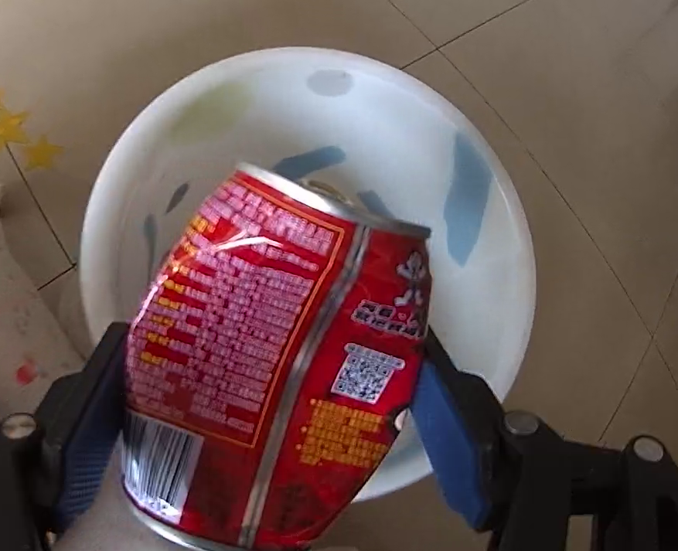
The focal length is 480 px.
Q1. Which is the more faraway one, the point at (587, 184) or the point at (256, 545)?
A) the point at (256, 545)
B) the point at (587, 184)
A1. B

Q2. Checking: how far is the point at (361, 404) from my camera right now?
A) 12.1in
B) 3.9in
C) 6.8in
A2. B

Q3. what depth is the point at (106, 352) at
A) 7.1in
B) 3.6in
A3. B

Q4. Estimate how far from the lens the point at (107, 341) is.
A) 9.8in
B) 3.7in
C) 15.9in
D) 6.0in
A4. B

